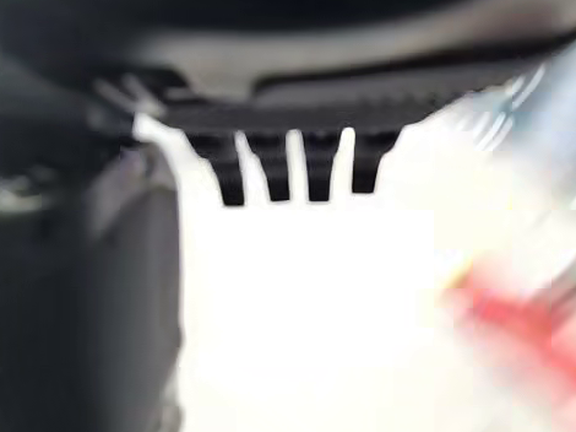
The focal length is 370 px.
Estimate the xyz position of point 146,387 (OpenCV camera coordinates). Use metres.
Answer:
(-0.029, 0.036, 0.081)

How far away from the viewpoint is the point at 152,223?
0.239ft

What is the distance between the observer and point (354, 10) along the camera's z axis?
0.045 m

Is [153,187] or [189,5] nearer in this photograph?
[189,5]

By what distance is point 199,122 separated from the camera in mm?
69

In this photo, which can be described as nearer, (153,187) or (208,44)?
(208,44)

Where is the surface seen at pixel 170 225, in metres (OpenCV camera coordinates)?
(-0.024, 0.002, 0.079)

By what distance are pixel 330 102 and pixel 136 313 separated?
0.053 metres

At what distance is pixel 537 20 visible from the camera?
0.156ft

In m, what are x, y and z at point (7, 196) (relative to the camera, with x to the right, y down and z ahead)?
(-0.040, -0.003, 0.056)

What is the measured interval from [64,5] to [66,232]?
0.104 ft

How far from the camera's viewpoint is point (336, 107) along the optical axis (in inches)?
2.52

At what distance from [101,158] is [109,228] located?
0.012 m

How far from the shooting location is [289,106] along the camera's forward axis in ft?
0.206

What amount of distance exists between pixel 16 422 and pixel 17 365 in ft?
0.044

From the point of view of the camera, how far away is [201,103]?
62 mm

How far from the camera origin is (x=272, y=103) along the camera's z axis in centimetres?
6.2

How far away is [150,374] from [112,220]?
37mm

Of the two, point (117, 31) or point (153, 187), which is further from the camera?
point (153, 187)

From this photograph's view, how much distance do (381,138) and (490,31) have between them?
5.6 centimetres

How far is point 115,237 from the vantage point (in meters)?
0.066
